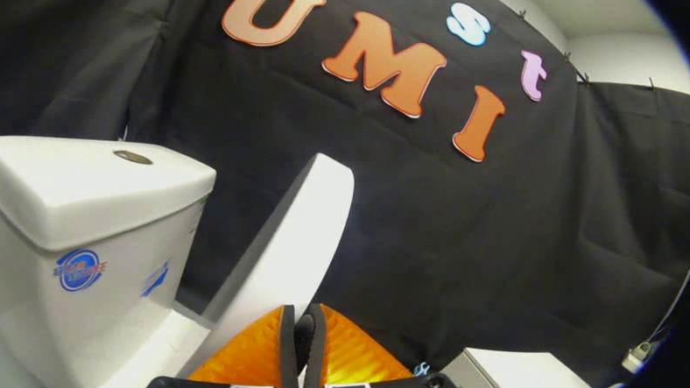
Estimate the camera's range to the spot at pixel (474,165). (Unit: centimeters) Digits only.
106
what depth is the spot at pixel (402,157) at
(Unit: centimeters) Digits only.
104
Camera distance of the spot at pixel (74,91) in centimeters? Digits only.
55
Is the spot at pixel (342,93) nearer than 140 centimetres to the camera or not? (yes/no)
Yes
Say the depth of the spot at pixel (348,248). (Unit: centimeters) Digits only.
109
what is distance of the spot at pixel (319,124) to the camera
(Unit: centimeters) Digits only.
100
If I drew a straight line from the spot at pixel (402,157) to the spot at pixel (319,124), how long would it be in centimeters? Digits only.
34
How far from the camera would you say the spot at pixel (146,127) is in centimeters? Digits only.
95
